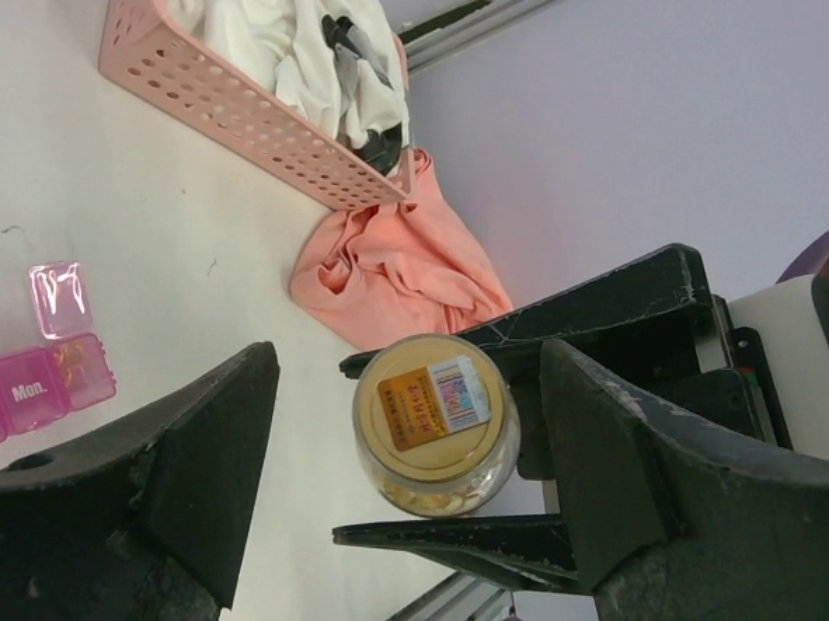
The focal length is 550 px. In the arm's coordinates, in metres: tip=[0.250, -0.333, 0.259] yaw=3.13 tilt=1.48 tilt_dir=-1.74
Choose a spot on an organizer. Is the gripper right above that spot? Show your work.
Organizer: at (164, 66)
Where the gripper would land: (406, 354)
Offset right in the image ≈ 0.008 m (as if seen from straight overhead; perspective puts the point's pixel left of the landing spot)
Offset up in the image ≈ 0.250 m
Image right, in the arm's axes = (cos(yaw), sin(yaw)) = (cos(3.13), sin(3.13)) = (-1.000, 0.012)
Image up, in the arm's axes = (-sin(yaw), cos(yaw)) = (-0.012, -1.000)
Move = offset right * image right + offset up * image up = 0.008 * (-1.000, 0.012) + 0.250 * (-0.012, -1.000) = (-0.011, -0.250) m
New position = tip + move = (0.250, -0.333) + (-0.011, -0.250) = (0.239, -0.583) m
Distance to move = sqrt((-0.011)^2 + (-0.250)^2) = 0.250 m
Lined up (within 0.02 m)? 0.250 >= 0.02, so no
